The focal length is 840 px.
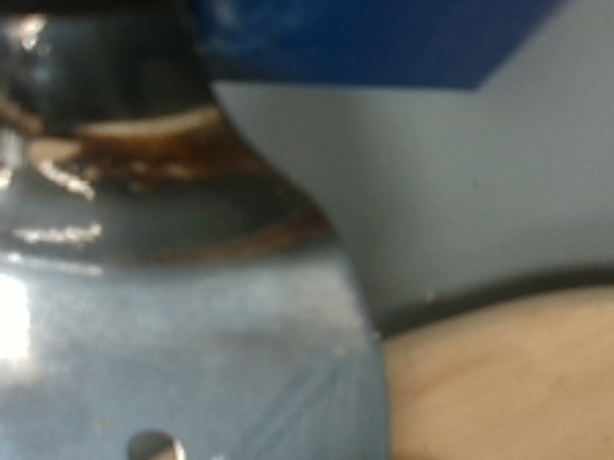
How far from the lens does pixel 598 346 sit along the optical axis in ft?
0.411

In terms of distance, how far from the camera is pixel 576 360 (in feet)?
0.411

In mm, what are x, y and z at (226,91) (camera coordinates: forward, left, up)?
(127, 12, 21)

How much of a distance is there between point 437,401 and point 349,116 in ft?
0.149

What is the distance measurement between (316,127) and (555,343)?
0.049 m

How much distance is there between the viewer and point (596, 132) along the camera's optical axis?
13.7 centimetres

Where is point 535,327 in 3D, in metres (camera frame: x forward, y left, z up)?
(0.123, -0.034, -0.014)

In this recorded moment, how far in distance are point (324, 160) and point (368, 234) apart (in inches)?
0.55

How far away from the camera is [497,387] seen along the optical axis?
124 mm

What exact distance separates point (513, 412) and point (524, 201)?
0.114 feet

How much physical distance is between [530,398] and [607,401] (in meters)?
0.013

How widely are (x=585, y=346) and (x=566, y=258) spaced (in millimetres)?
20

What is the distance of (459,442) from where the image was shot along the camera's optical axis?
12.5cm

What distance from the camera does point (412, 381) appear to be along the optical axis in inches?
4.80

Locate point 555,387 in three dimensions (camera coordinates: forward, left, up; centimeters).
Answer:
(12.5, -3.7, -2.4)

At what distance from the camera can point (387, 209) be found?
134mm

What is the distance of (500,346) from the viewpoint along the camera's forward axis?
4.84 inches

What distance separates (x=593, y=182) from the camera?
0.456 ft
